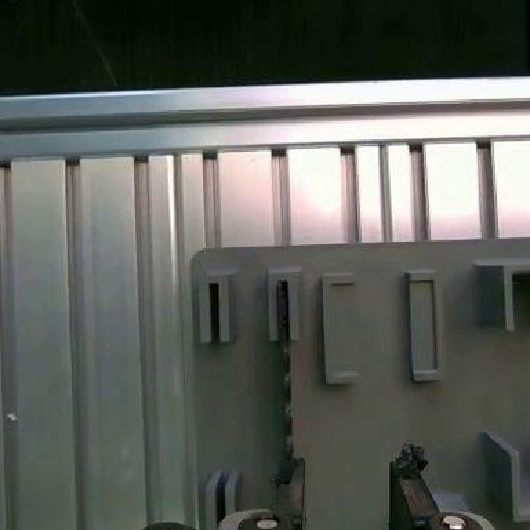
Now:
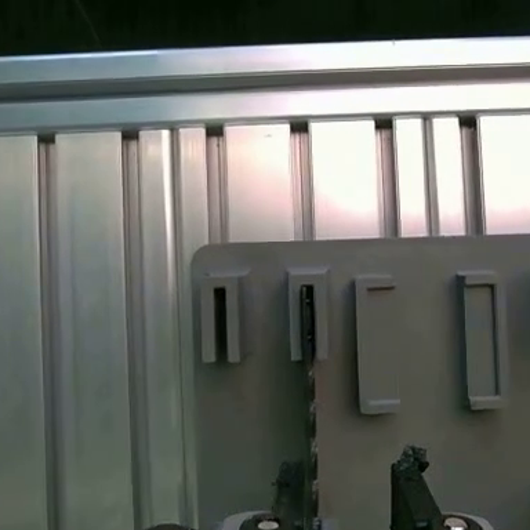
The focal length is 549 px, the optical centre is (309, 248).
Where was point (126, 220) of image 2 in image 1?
[138, 228]
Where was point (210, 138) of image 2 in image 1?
[206, 161]
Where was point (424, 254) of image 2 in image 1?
[378, 256]
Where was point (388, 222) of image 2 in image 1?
[351, 230]
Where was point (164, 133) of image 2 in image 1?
[169, 158]
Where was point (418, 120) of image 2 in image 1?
[376, 147]
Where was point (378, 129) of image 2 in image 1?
[344, 153]
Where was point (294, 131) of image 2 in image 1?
[275, 156]
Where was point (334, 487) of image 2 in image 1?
[306, 443]
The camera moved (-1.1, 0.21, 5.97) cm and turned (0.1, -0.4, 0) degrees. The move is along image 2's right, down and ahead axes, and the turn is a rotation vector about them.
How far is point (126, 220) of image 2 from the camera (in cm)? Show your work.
Match in image 1: (138, 228)
Lens distortion: small
With the camera's turn undone = (138, 228) rotated by (-0.1, 0.4, 0) degrees = (142, 229)
Disparity in x = 142 - 126 = 16 px
Pixels from centre = 142 - 309 = -167 px
Depth = (focal length * move right - pixels from centre * move ahead) / disparity = (549 * (-1.1) - (-167) * 5.97) / 16 = (-603.9 - (-996.99)) / 16 = 393.09 / 16 = 24.6 cm
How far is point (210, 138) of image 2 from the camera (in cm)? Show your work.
Match in image 1: (206, 161)
Lens distortion: small
With the camera's turn undone = (206, 161) rotated by (-0.1, 0.4, 0) degrees = (210, 162)
Disparity in y = 162 - 138 = 24 px
Pixels from centre = 162 - 248 = -86 px
Depth = (focal length * move down - pixels from centre * move ahead) / disparity = (549 * 0.21 - (-86) * 5.97) / 24 = (115.29 - (-513.42)) / 24 = 628.71 / 24 = 26.2 cm
